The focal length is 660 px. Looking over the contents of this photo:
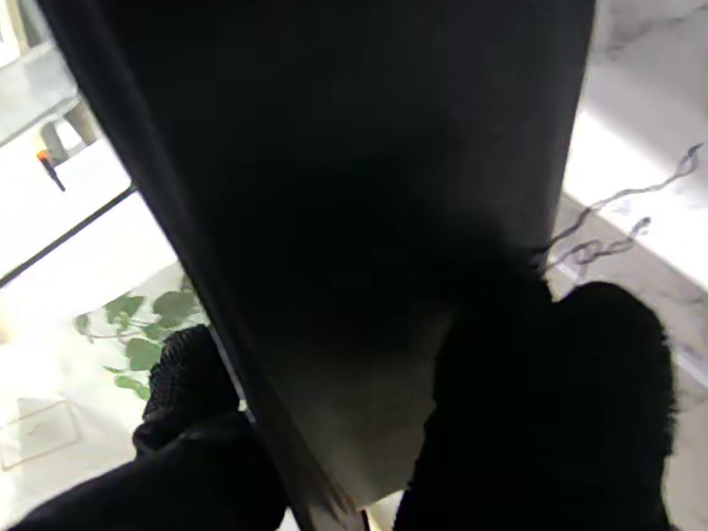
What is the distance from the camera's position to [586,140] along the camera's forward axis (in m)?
0.336

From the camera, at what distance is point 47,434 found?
96.0cm

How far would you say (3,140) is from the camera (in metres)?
1.596

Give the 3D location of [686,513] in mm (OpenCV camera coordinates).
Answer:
(202, 154, 427)

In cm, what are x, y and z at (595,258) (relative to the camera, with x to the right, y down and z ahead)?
(12.4, -0.2, 37.6)

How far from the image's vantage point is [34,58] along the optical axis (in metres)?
1.779

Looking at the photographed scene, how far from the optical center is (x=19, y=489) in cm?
88.6

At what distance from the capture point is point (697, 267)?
316 millimetres

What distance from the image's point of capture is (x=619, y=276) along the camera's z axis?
0.365 metres

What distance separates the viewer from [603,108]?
315 millimetres

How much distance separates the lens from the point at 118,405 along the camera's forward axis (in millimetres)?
998
